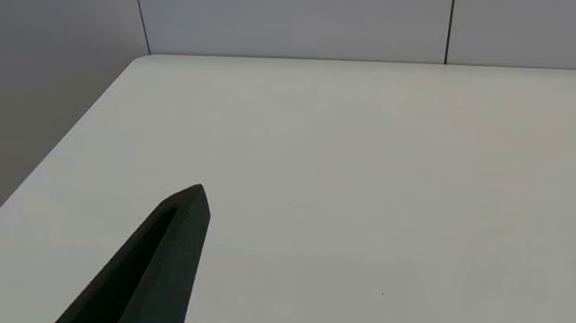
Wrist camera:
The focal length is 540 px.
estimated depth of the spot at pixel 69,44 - 79.5 centimeters
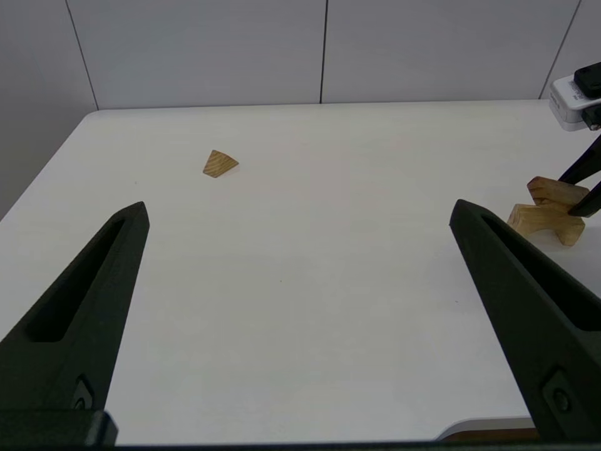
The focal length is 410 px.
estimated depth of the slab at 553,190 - 39.8 centimeters
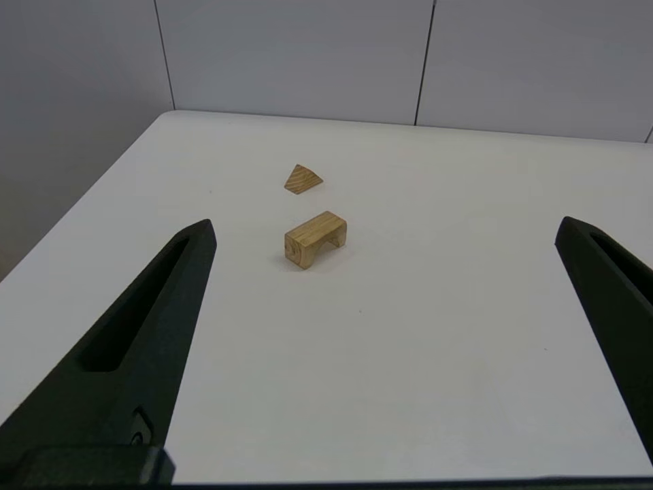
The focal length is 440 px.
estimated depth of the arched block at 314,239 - 42.2 centimeters
